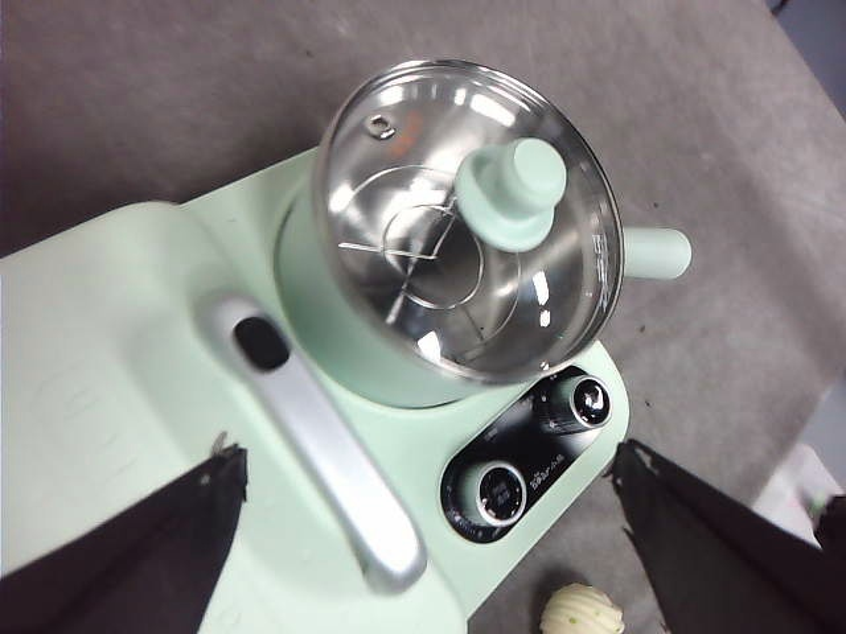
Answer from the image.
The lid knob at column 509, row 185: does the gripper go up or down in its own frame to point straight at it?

Up

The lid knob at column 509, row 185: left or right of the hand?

Right

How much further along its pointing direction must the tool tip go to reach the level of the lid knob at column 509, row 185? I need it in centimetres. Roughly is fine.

About 14 centimetres

